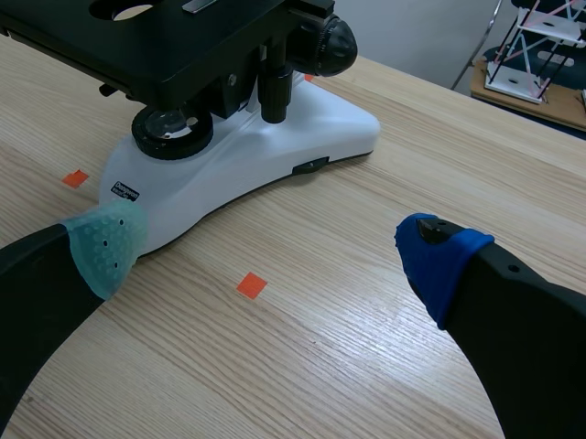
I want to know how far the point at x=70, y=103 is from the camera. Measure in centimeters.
41.9
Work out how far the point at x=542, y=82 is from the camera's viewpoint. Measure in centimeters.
106.9
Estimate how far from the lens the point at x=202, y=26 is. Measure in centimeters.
19.1
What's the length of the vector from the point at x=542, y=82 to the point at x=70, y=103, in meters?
1.230
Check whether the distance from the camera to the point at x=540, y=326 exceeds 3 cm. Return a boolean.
True
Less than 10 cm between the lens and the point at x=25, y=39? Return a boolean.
False
